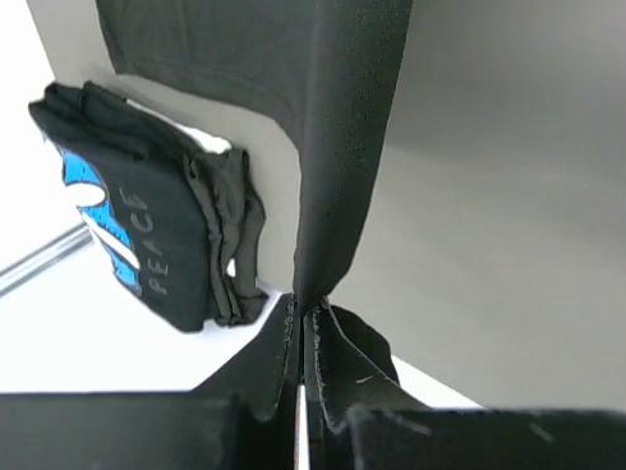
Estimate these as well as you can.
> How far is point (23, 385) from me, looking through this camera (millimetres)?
Around 513 millimetres.
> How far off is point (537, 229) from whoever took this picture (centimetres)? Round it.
Around 29 centimetres.
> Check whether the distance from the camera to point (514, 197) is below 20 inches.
Yes.
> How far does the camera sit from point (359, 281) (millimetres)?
Around 418 millimetres.
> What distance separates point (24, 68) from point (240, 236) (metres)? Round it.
Around 0.33 metres.
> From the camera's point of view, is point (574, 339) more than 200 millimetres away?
Yes.
